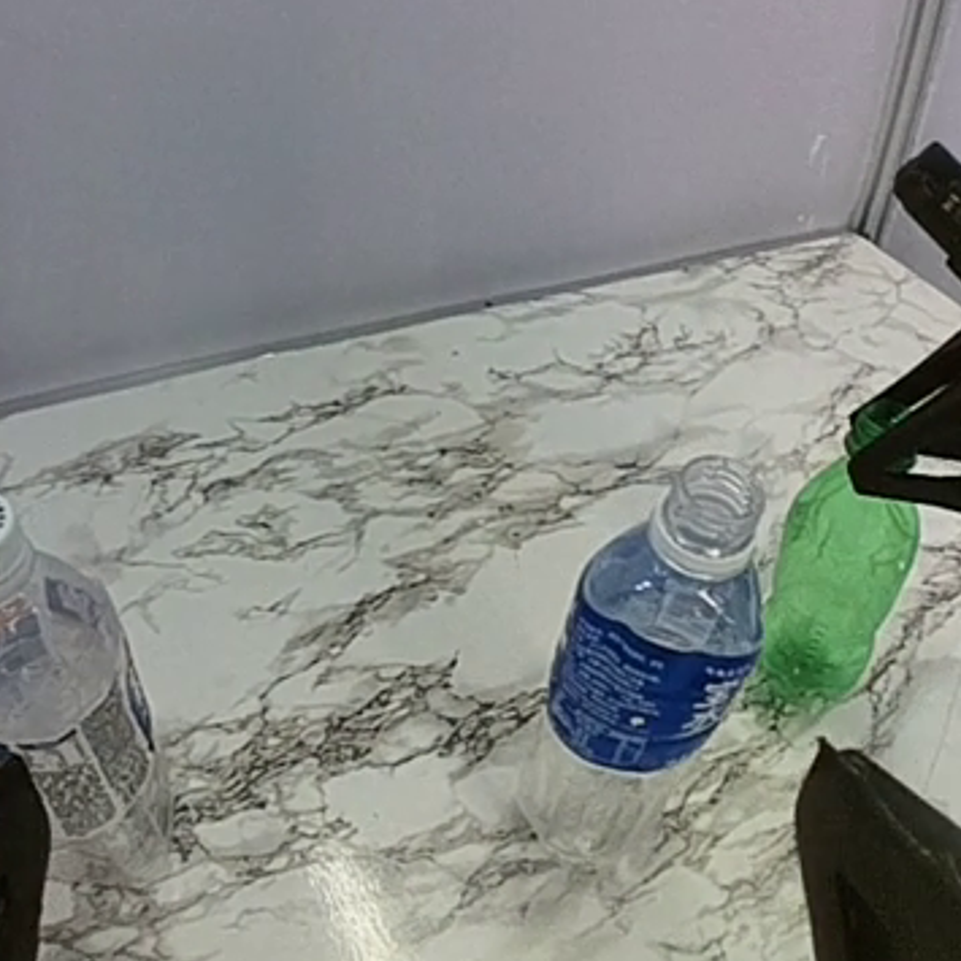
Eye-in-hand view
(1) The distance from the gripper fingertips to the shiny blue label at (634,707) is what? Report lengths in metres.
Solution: Approximately 0.189m
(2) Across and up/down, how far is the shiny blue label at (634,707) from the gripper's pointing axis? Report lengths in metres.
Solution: Right 0.066m; down 0.122m
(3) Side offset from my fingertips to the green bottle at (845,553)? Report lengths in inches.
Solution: Right 7.2in
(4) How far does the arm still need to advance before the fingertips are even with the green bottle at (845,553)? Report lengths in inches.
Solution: Approximately 8.8in
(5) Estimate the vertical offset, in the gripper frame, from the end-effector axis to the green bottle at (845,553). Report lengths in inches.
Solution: Down 5.5in
